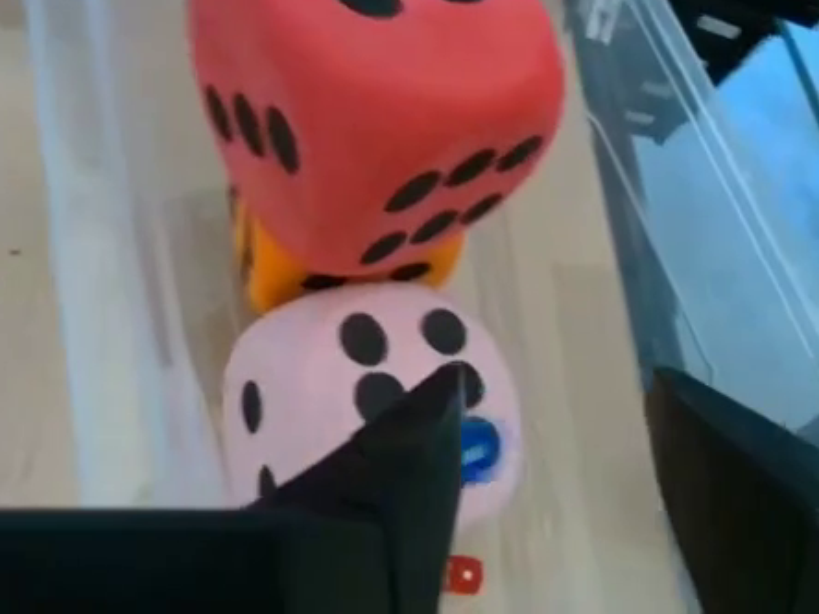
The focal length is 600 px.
Prompt: Would a student be correct in claiming the camera is closer to the red die at x=377, y=52 than to the orange die at x=279, y=281?
Response: yes

Prompt: Would a sideways shift to the camera's right take the gripper toward or away from the orange die at x=279, y=281?
Response: away from

Prompt: Should the photographer's focus distance for the red die at x=377, y=52 be set nearer or farther compared with that for the orange die at x=279, y=281?
Response: nearer

Prompt: Rotating the image by a half turn, which half holds the orange die at x=279, y=281, left or right?
Response: right

